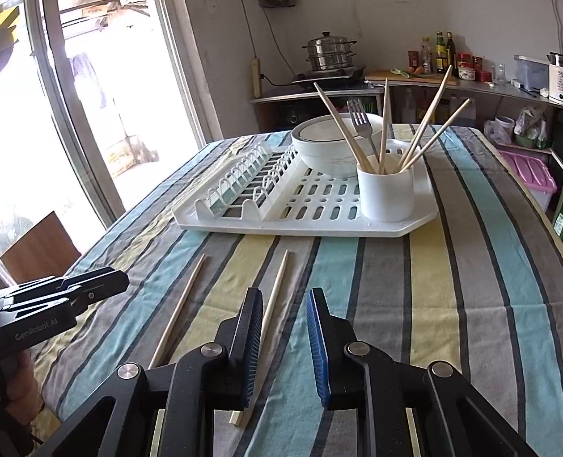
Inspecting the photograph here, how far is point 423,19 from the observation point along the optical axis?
3.454ft

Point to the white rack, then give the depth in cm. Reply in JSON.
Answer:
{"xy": [266, 219], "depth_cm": 36.5}

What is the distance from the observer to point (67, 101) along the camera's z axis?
0.712 metres

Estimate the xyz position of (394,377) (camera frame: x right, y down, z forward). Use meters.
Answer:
(0.031, 0.042, 0.064)

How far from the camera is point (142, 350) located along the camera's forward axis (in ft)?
0.769

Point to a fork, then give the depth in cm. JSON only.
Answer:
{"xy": [359, 116], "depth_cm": 33.1}

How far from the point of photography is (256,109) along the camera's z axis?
4.821 feet

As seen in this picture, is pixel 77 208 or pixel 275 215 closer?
pixel 275 215

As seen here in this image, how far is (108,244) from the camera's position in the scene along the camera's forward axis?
1.401ft

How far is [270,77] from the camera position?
149.7 cm

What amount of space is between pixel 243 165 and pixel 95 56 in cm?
280.1

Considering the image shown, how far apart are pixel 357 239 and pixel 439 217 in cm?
11.5

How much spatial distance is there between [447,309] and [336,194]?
225 mm

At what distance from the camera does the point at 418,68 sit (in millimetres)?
1090

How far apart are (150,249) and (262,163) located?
273 mm

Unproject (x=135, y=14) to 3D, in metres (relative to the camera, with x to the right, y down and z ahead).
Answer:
(-1.462, -2.133, 1.826)

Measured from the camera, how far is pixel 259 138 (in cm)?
69.3

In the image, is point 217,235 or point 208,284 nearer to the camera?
point 208,284

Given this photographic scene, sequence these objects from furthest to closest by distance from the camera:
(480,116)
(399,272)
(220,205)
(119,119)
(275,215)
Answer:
1. (119,119)
2. (480,116)
3. (220,205)
4. (275,215)
5. (399,272)
